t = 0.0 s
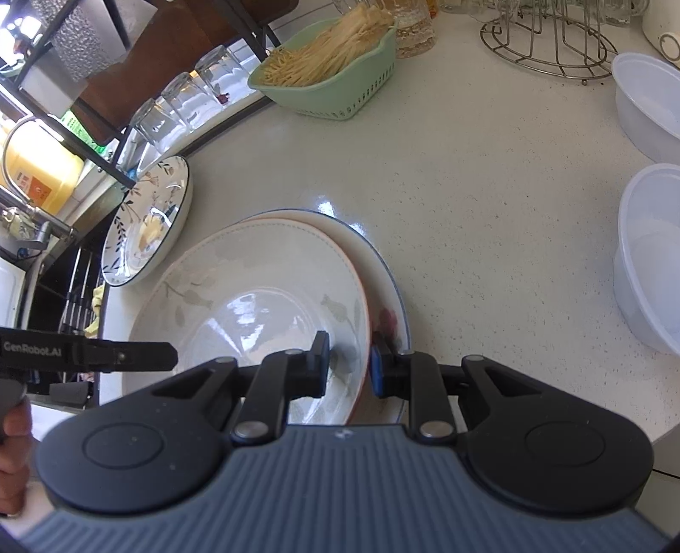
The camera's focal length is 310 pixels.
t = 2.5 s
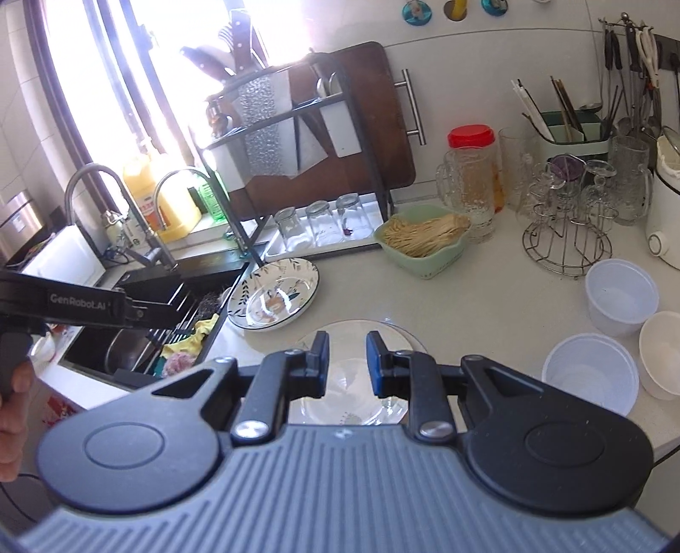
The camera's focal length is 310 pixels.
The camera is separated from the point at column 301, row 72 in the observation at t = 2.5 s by 45 cm.
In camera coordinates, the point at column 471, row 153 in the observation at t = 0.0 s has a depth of 22 cm.
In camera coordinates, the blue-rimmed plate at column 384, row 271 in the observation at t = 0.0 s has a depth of 15 cm.
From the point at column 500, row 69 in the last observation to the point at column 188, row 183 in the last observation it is 93 cm.
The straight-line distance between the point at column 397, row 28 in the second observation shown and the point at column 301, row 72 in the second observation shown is 22 cm.
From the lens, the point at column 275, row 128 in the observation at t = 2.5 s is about 49 cm away.
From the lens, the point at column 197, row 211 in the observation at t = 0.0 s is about 32 cm away.
